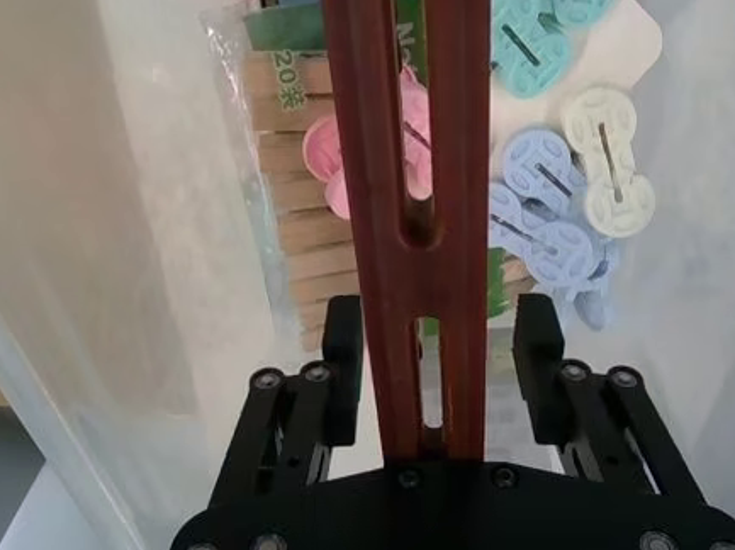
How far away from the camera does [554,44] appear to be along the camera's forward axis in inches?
8.35

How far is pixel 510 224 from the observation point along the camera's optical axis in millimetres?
249

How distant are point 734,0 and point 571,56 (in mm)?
63

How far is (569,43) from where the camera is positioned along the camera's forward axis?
0.214 meters

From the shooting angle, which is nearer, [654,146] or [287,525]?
[287,525]

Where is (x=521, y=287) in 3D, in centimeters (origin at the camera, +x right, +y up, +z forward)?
(6.4, -0.5, 27.3)

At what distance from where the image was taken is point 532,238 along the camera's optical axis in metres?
0.251

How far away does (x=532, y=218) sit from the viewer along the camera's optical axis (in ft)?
0.811

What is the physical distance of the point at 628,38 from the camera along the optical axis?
0.220 meters

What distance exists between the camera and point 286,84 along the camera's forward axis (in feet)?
0.754

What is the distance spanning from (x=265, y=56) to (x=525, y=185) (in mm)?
103

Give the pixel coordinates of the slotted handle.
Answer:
(398, 48)

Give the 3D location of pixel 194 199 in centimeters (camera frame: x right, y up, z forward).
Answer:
(-7.7, 3.4, 30.1)

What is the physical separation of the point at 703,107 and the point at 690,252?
7.6 centimetres

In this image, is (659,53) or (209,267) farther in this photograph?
(209,267)

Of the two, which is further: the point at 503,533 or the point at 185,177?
the point at 185,177

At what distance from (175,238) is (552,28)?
0.194 m

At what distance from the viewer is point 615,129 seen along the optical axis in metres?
0.234
